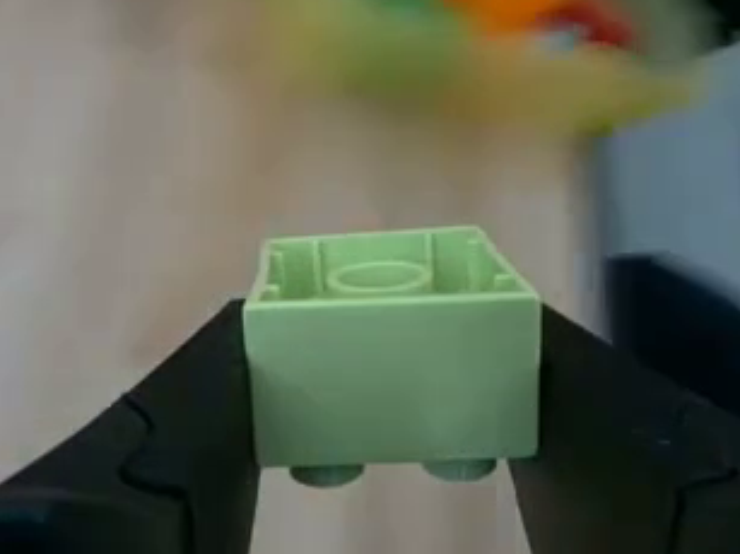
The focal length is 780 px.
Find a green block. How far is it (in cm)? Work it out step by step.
Location: (394, 345)
Endpoints: (250, 363), (539, 348)
Apparent size = √((539 − 250)² + (363 − 348)²) = 289 px
Real size ≈ 3.2 cm
Distance from the camera = focal length × real size ÷ apparent size = 780 × 3.2 ÷ 289 = 8.6 cm
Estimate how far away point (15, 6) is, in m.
0.304
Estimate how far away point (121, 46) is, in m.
0.321
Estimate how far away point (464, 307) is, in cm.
8.3
